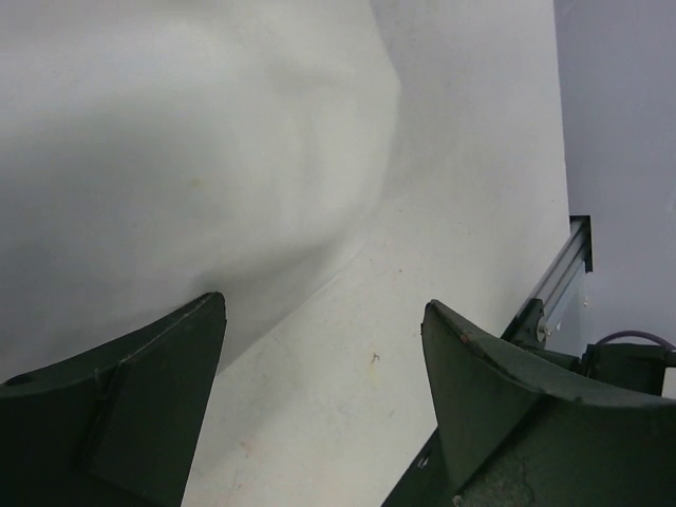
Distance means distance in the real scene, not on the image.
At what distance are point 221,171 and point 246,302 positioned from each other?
0.204 feet

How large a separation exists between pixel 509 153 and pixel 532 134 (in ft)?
0.21

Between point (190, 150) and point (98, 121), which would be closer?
point (98, 121)

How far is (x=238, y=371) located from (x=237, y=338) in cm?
1.6

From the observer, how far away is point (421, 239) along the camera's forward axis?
0.30 m

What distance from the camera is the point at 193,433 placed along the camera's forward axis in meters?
0.12

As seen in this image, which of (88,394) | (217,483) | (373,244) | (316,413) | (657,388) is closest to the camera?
(88,394)

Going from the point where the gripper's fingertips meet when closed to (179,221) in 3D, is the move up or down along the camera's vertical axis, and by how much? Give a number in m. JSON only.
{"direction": "up", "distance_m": 0.033}

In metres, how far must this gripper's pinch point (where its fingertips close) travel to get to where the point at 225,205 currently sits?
0.07

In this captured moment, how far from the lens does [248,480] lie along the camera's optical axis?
20.8 centimetres

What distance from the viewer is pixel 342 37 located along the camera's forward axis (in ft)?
0.76

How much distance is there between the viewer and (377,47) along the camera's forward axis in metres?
0.25

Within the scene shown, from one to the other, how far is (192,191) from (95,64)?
5.6cm

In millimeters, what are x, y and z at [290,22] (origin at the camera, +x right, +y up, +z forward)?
(-22, 118, 206)

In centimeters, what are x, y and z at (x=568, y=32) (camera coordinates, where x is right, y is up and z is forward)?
(29.1, 28.2, 51.2)

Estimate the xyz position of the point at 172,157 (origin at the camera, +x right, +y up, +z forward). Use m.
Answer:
(-0.066, 0.041, 0.168)

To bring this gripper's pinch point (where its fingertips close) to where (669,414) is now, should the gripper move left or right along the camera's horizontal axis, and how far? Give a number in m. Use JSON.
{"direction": "right", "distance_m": 0.039}

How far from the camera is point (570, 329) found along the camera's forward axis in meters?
0.60

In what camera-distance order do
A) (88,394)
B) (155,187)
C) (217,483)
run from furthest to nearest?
(217,483) > (155,187) > (88,394)

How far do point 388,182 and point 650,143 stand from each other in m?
0.44

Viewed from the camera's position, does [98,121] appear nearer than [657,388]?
Yes

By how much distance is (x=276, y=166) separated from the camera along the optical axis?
0.21 m

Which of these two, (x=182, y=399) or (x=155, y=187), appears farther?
(x=155, y=187)

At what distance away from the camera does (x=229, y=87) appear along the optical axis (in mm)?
185

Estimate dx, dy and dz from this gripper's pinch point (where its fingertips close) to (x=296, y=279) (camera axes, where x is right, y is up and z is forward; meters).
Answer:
(-0.016, 0.006, 0.071)

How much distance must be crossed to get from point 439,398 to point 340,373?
0.14 meters

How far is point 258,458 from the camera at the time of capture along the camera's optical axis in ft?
0.69
